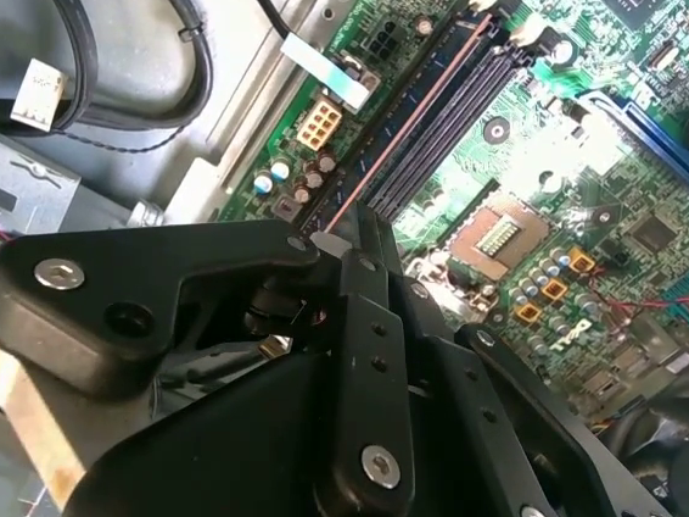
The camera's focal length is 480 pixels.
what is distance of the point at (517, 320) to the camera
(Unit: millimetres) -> 265 mm
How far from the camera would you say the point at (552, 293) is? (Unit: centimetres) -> 24.8 cm
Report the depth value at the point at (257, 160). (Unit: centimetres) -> 20.8 cm
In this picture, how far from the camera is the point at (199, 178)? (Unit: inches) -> 8.5 in
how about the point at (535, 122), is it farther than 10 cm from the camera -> yes
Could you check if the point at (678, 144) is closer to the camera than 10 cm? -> no
